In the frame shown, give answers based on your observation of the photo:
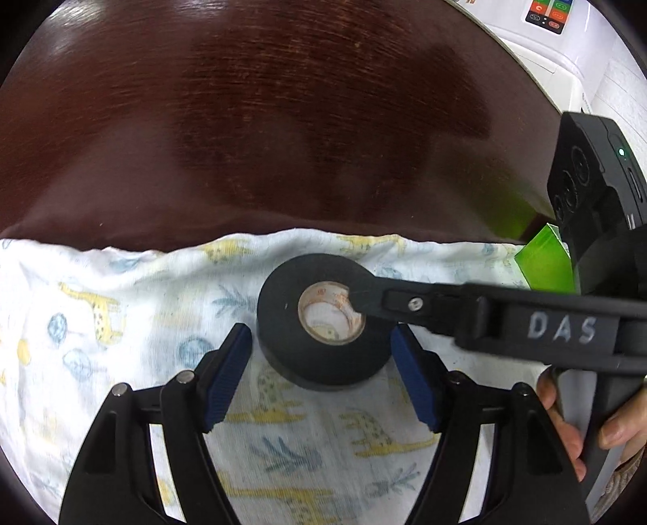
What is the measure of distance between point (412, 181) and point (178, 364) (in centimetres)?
15.6

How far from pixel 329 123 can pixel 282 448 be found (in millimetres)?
145

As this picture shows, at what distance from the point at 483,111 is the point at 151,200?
173mm

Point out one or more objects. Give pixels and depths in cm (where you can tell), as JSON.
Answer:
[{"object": "green box", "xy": [546, 263]}, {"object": "cloth", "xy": [121, 323], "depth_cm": 9.9}, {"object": "tape", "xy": [320, 355], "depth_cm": 10.8}]

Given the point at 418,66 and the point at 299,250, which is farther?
the point at 299,250

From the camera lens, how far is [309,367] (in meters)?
0.104

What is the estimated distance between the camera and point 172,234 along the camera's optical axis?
4.40 inches

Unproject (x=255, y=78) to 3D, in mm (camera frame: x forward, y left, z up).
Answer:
(67, 24, 65)

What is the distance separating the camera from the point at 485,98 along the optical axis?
0.085 m

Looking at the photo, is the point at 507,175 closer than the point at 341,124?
No

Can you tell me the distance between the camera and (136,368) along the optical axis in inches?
3.54

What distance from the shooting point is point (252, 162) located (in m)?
0.095

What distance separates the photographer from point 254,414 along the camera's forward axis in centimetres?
9.8

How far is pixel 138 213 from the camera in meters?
0.094

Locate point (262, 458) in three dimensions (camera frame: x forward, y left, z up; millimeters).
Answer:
(85, 29, -90)

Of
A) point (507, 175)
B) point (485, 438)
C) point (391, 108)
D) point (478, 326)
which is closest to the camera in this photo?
point (478, 326)

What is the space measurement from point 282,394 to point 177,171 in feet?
0.372

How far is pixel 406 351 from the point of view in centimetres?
9.4
